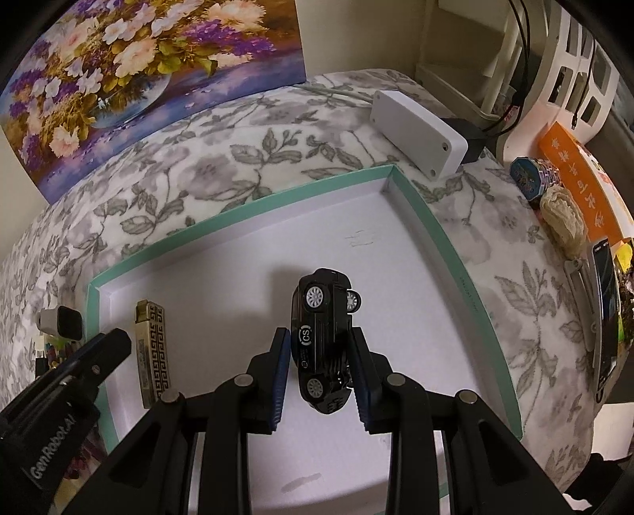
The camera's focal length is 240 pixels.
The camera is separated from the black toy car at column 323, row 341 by 11 centimetres.
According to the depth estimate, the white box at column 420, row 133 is 18 centimetres from the camera.
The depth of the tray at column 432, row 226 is 16 centimetres.
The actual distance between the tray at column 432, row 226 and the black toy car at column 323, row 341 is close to 11 centimetres.
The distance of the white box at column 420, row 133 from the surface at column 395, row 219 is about 9 centimetres.
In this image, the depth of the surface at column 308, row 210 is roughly 19 centimetres.
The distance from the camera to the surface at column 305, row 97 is 27 centimetres.
